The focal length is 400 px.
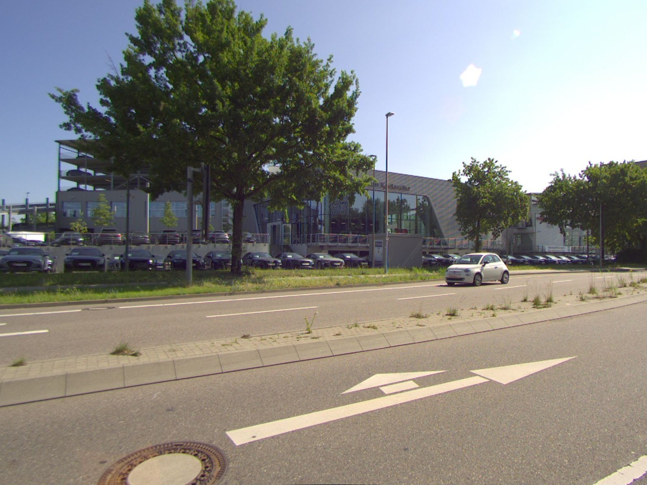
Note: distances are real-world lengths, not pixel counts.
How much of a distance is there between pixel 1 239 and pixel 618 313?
130 ft

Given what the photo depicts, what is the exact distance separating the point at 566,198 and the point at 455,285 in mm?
31797

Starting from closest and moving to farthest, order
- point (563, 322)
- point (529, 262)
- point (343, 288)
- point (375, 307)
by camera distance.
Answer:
point (563, 322) → point (375, 307) → point (343, 288) → point (529, 262)

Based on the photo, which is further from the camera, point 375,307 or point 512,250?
point 512,250

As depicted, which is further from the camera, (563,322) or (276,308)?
(276,308)

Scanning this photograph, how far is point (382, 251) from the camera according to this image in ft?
102

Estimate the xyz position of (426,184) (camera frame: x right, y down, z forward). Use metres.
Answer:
(14.27, -7.74, 54.95)

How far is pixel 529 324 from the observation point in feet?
24.2

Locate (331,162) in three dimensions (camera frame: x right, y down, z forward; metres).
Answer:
(0.45, -4.26, 22.17)

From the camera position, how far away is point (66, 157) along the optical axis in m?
80.4

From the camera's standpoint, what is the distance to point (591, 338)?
644 cm

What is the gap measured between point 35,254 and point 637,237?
62.2 m

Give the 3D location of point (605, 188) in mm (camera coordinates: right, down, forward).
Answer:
(28816, -5319, 39944)

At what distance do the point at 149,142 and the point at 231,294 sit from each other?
670cm

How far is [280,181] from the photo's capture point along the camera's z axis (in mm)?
23653

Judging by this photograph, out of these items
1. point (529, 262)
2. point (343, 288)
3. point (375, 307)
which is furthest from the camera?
point (529, 262)

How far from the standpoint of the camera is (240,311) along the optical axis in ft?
30.0

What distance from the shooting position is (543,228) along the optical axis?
2718 inches

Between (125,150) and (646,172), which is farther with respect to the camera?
(646,172)

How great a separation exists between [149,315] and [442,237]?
2061 inches

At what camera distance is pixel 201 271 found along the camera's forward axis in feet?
70.8

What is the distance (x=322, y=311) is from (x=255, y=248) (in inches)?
1334

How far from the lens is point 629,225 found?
142 feet
